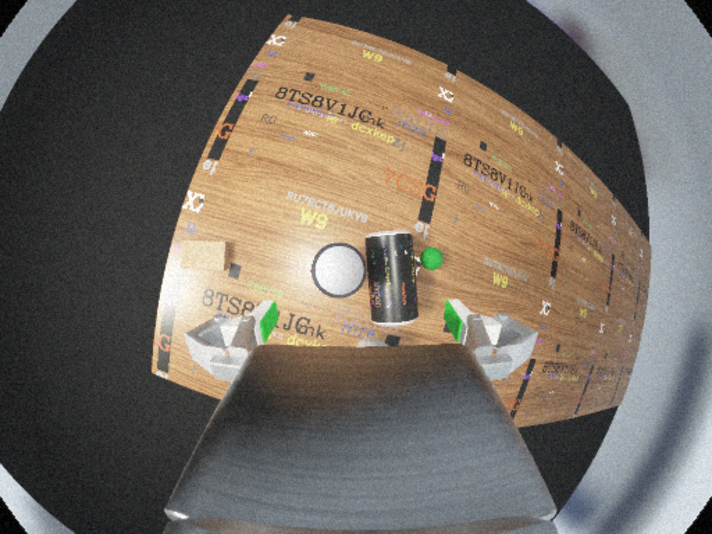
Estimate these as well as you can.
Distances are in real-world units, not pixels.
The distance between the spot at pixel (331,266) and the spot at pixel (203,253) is 207 millimeters.
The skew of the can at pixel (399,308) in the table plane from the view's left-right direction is 85 degrees.
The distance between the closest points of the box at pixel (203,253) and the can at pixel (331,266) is 120 millimeters.
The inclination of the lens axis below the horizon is 79 degrees.
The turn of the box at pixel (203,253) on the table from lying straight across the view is 3 degrees.
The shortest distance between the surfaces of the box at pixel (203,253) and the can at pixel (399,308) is 193 millimeters.
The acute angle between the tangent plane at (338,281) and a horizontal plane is 0 degrees.
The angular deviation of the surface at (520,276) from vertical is 90 degrees.
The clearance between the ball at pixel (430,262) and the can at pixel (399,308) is 22 millimeters.
